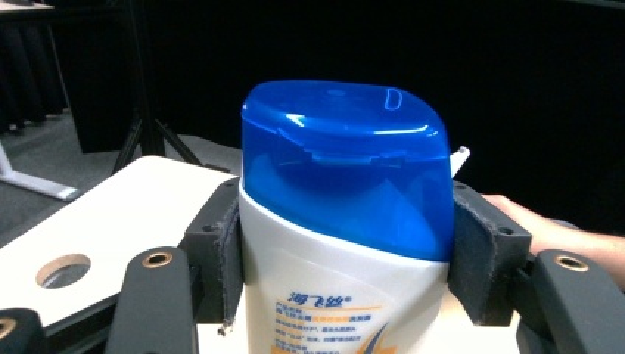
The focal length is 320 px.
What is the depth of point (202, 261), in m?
0.07
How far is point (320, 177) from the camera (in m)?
0.07
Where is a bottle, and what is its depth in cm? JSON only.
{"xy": [345, 199], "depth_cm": 6.8}
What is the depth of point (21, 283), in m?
0.33
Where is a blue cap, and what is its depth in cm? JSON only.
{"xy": [345, 148], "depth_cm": 6.5}
